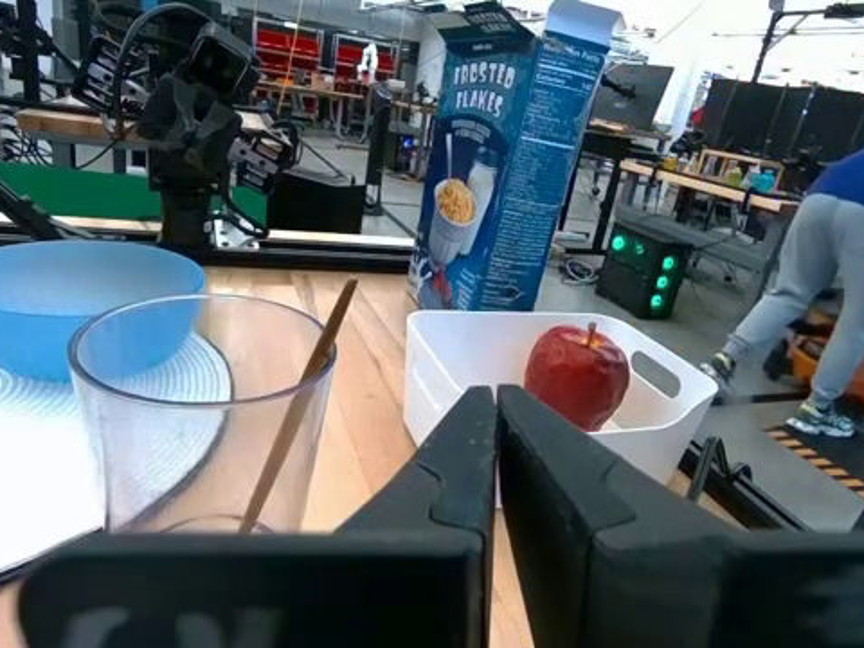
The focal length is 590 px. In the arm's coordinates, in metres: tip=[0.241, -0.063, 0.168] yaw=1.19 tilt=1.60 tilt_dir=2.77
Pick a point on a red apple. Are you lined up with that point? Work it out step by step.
Red apple: at (580, 366)
Spot straight below the gripper: below the image
Error right in the image: about 0.111 m
Error up in the image: about 0.280 m
Image right, in the arm's axes = (cos(yaw), sin(yaw)) = (cos(1.19), sin(1.19)) = (0.372, 0.928)
Image up, in the arm's axes = (-sin(yaw), cos(yaw)) = (-0.928, 0.372)
Move = error right * image right + error up * image up = 0.111 * (0.372, 0.928) + 0.280 * (-0.928, 0.372) = (-0.219, 0.207) m
New position = tip + move = (0.241, -0.063) + (-0.219, 0.207) = (0.022, 0.144) m
Length of the move = sqrt((-0.219)^2 + 0.207^2) = 0.301 m
Lined up (within 0.02 m)? 0.301 >= 0.02, so no
